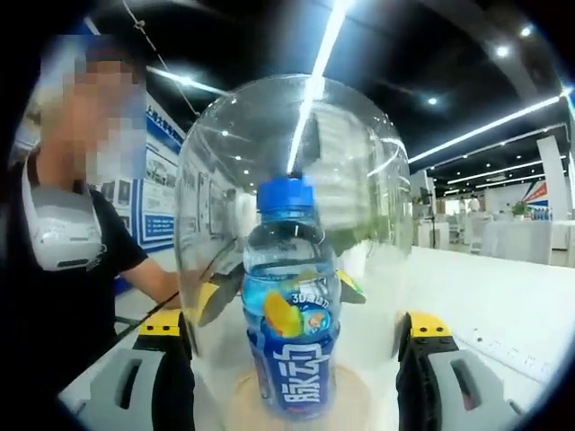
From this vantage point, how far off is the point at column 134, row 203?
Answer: 1430 mm
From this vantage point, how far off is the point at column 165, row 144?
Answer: 2003 mm
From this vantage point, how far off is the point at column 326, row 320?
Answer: 98 mm
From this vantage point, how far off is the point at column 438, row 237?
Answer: 3293 mm
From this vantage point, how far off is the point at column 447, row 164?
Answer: 3581 mm
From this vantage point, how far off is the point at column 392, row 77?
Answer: 1809 mm
